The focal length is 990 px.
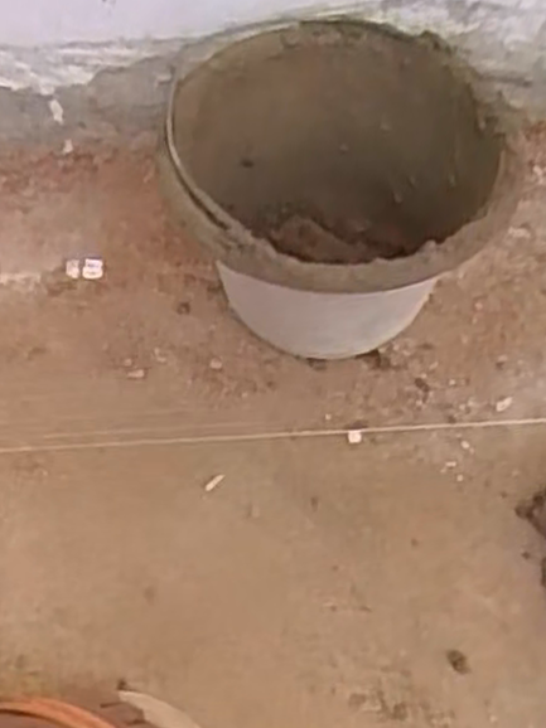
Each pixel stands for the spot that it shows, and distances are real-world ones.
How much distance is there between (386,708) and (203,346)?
336mm

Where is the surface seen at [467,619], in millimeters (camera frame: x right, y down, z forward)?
(138, 182, 700)

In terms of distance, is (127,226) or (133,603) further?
(127,226)

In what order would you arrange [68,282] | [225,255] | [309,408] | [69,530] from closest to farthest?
[225,255]
[69,530]
[309,408]
[68,282]

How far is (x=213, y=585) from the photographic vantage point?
70.7cm

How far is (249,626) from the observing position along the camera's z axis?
2.249 feet

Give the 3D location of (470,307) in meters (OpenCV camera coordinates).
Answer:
(0.169, -0.047, 0.871)

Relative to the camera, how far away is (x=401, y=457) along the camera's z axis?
0.77 meters

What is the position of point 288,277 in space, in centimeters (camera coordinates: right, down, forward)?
(0.9, -5.6, 66.0)

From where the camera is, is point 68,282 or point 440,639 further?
point 68,282

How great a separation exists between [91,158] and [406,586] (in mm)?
543

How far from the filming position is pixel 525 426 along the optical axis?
765mm

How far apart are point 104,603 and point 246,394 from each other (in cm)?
21.4

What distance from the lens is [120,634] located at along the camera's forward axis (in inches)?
26.97

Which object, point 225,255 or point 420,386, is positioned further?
point 420,386

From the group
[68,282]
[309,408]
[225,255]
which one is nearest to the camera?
[225,255]

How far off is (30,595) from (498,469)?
1.195ft

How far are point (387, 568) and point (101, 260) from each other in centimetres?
39.3

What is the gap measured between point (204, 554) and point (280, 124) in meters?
0.37

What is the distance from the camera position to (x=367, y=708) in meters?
0.65

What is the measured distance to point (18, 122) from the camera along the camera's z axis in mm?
981

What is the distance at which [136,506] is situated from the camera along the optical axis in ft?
2.41

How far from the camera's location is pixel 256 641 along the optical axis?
68.0 centimetres
